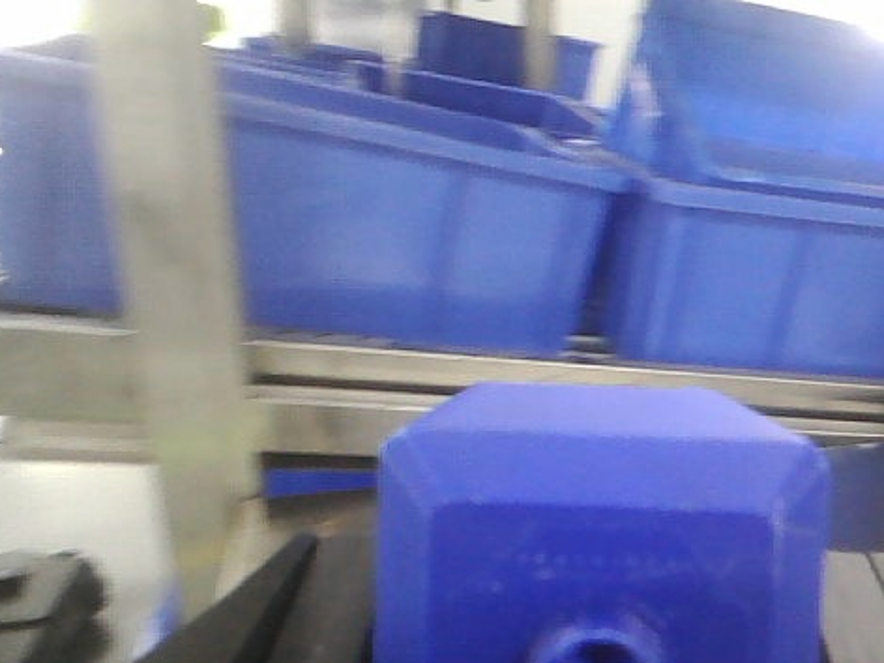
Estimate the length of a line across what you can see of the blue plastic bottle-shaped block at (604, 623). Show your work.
Actual size ~ 4.3 cm
Endpoints: (376, 614), (818, 633)
Size in pixels = sqrt((818 - 376)**2 + (633 - 614)**2) = 442 px
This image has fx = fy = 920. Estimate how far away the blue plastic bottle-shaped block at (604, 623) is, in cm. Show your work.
Depth = focal length * actual size / size in pixels = 920 * 4.3 / 442 = 9.0 cm
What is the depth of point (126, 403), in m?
0.642
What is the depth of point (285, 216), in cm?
68.6
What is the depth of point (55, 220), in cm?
63.5
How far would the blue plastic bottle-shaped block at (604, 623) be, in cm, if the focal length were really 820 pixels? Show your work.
Depth = focal length * actual size / size in pixels = 820 * 4.3 / 442 = 8.0 cm
